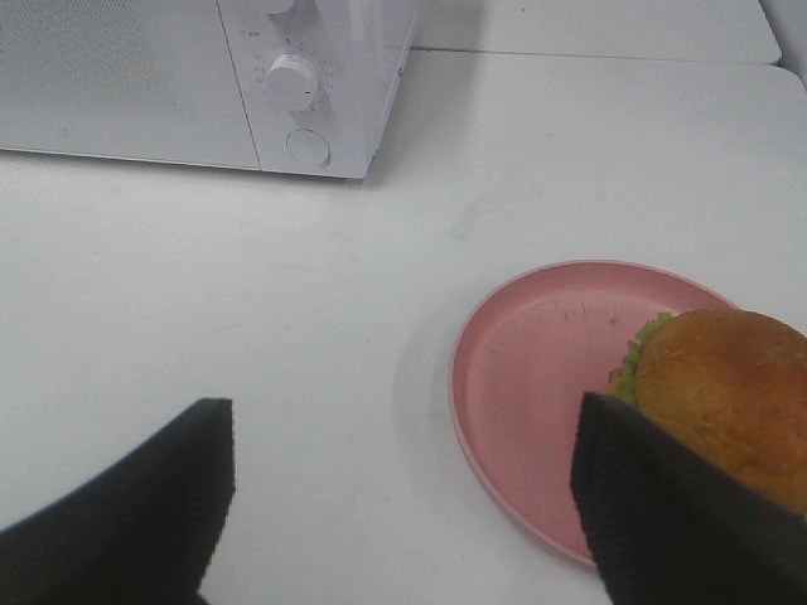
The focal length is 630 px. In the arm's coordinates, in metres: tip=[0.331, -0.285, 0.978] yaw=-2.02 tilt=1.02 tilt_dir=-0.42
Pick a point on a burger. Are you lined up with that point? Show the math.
Burger: pixel (726, 377)
Where the gripper would land if lowered straight down: below the picture
Error right in the picture: about 0.148 m
Error up in the picture: about 0.094 m
Picture right, in the arm's axes = (cos(yaw), sin(yaw)) = (cos(-2.02), sin(-2.02)) = (-0.434, -0.901)
Picture up, in the arm's axes = (-sin(yaw), cos(yaw)) = (0.901, -0.434)
Move = error right * picture right + error up * picture up = 0.148 * (-0.434, -0.901) + 0.094 * (0.901, -0.434) = (0.020, -0.174) m
Goal = tip + move = (0.331, -0.285) + (0.020, -0.174) = (0.351, -0.459) m
Distance to move = sqrt(0.020^2 + (-0.174)^2) = 0.175 m
Lined up (within 0.02 m)? 0.175 >= 0.02, so no
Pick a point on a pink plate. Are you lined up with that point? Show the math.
Pink plate: pixel (542, 353)
Where the gripper would land if lowered straight down: below the picture
Error right in the picture: about 0.090 m
Error up in the picture: about 0.171 m
Picture right, in the arm's axes = (cos(yaw), sin(yaw)) = (cos(-2.02), sin(-2.02)) = (-0.434, -0.901)
Picture up, in the arm's axes = (-sin(yaw), cos(yaw)) = (0.901, -0.434)
Move = error right * picture right + error up * picture up = 0.090 * (-0.434, -0.901) + 0.171 * (0.901, -0.434) = (0.115, -0.155) m
Goal = tip + move = (0.331, -0.285) + (0.115, -0.155) = (0.446, -0.440) m
Distance to move = sqrt(0.115^2 + (-0.155)^2) = 0.193 m
Lined up (within 0.02 m)? 0.193 >= 0.02, so no
